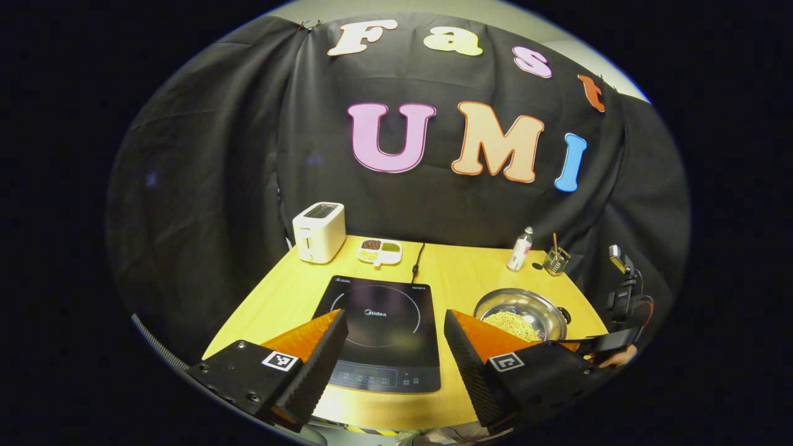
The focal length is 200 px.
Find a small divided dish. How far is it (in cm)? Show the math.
Pixel: (378, 251)
Edges: (357, 253), (401, 253)
Span in the image = 401 − 357 = 44 px
Real span ≈ 16.6 cm
Distance = focal length × real span / span in the image = 200 × 16.6 / 44 = 75.5 cm
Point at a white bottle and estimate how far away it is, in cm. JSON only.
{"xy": [521, 248], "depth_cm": 61.8}
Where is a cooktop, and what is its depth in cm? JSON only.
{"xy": [389, 363], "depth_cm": 27.7}
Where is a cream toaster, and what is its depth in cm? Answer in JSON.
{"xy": [318, 223], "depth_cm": 58.9}
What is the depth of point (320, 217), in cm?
64.6
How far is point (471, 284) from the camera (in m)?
0.593
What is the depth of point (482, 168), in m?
0.683
